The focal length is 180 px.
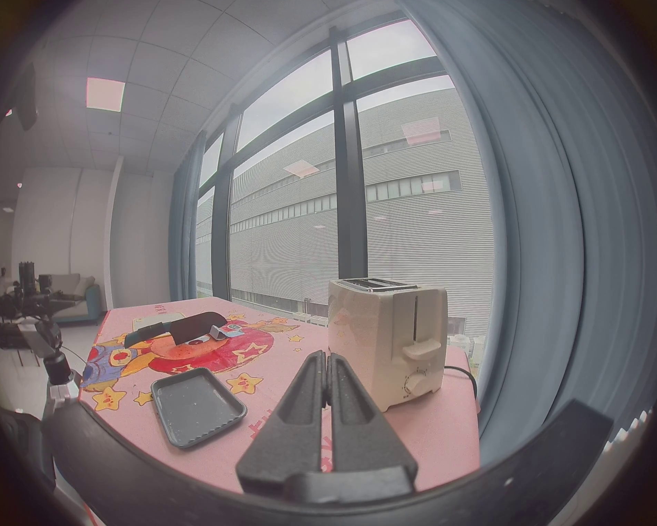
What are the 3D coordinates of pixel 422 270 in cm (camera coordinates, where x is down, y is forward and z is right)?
(3.1, 67.9, 38.2)

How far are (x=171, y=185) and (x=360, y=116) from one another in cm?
387.2

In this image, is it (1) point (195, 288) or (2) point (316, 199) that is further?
(1) point (195, 288)

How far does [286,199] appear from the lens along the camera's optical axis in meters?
1.151

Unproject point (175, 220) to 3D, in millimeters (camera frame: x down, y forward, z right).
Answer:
(-635, 2152, -2312)

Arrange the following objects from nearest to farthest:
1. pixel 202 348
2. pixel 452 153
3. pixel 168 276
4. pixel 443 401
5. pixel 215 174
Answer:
pixel 443 401 < pixel 202 348 < pixel 452 153 < pixel 215 174 < pixel 168 276

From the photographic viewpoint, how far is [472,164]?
0.522m

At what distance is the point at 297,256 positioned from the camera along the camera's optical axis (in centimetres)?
111.1

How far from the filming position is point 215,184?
1538mm

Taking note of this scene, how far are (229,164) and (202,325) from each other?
6.134 ft

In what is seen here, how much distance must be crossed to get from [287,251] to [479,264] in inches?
41.10

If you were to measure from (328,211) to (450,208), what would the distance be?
60.7 centimetres

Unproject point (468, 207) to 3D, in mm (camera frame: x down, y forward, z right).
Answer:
(-210, 556, 531)

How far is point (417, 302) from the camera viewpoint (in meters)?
0.200

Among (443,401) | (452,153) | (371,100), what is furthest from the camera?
(371,100)

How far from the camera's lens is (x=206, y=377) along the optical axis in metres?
0.235

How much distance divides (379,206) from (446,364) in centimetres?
66.8

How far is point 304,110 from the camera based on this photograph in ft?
3.319

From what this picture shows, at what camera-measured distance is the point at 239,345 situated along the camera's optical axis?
1.230 ft

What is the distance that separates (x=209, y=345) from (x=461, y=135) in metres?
1.119

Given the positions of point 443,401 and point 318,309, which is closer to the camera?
point 443,401

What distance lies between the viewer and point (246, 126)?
153.5cm
